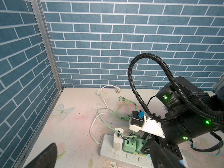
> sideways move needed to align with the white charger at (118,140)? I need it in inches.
2.3 in to the right
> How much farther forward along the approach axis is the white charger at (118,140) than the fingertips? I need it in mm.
~164 mm
